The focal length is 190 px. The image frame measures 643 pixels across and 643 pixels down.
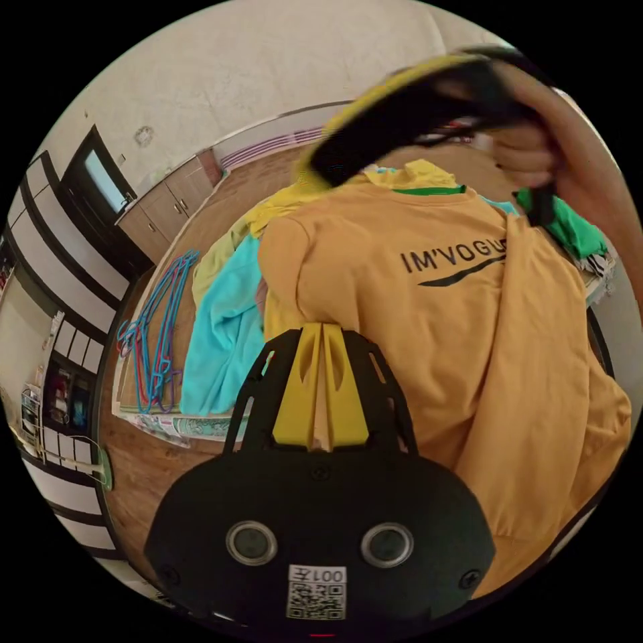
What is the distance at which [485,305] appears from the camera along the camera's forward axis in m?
0.17

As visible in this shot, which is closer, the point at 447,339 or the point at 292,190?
the point at 447,339

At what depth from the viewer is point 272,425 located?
65 millimetres

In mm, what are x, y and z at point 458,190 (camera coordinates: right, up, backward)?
(275, 281, -270)

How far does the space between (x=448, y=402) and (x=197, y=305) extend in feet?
1.50

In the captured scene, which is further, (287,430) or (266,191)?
(266,191)

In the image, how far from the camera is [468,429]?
12.5 centimetres

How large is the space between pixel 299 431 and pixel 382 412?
33 millimetres

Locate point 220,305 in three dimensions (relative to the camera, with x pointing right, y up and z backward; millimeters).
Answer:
(-171, 35, -277)

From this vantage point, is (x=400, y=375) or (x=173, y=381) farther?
(x=173, y=381)

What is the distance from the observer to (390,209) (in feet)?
0.88

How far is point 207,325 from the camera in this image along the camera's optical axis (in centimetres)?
26.0

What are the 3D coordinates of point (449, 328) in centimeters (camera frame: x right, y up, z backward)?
(13.1, -0.2, -17.3)

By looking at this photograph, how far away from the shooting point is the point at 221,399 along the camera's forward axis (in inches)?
8.59

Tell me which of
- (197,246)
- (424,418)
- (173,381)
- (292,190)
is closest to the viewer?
(424,418)

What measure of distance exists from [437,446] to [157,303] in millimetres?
696

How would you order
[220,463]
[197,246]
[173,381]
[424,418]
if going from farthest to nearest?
[197,246] → [173,381] → [424,418] → [220,463]

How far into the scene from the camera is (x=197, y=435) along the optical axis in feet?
0.78

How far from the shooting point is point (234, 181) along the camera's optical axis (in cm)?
101.4

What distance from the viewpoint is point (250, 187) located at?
0.78 meters

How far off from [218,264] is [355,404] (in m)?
0.43

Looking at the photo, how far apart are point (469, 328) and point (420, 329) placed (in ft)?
0.18

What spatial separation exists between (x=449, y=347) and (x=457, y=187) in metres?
0.37
